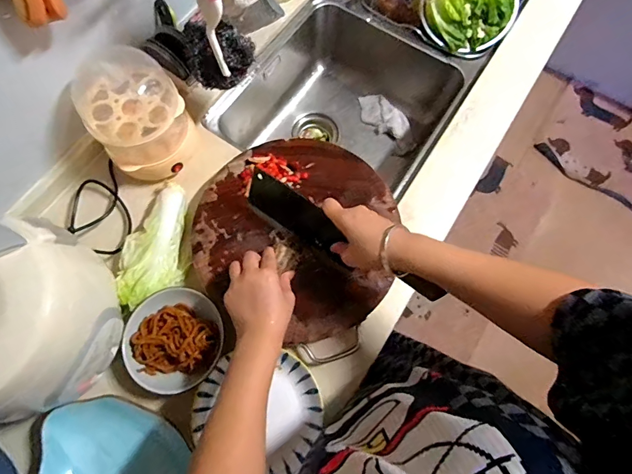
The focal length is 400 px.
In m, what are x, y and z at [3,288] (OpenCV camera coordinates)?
(-0.331, 0.053, 0.407)

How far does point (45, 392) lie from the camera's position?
0.460 meters

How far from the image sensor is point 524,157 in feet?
5.264

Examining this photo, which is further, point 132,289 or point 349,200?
point 349,200

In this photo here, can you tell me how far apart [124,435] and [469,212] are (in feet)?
4.392

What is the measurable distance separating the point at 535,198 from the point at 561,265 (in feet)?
0.878

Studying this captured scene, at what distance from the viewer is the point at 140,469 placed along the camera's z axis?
23.16 inches

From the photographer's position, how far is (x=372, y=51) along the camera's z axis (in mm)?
875

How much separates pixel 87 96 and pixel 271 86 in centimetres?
48.8

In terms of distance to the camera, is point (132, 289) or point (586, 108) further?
point (586, 108)

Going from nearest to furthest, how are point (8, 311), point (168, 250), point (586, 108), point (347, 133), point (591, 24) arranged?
point (8, 311) < point (168, 250) < point (347, 133) < point (591, 24) < point (586, 108)

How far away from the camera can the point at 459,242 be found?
1481 mm

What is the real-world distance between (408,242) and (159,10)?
54.4 cm

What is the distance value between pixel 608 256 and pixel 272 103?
1.372m

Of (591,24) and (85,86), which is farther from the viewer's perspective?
(591,24)

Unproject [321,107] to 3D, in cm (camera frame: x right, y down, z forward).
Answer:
(1.1, -32.4, 95.8)

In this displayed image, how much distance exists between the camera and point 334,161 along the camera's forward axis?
2.112 feet

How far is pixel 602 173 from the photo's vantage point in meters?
1.613

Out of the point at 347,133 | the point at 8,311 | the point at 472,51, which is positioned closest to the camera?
the point at 8,311

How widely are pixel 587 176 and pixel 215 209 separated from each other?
160.4cm

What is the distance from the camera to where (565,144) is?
163.7cm

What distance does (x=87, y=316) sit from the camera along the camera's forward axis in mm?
478

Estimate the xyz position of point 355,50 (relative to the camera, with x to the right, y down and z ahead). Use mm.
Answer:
(90, -437, 891)
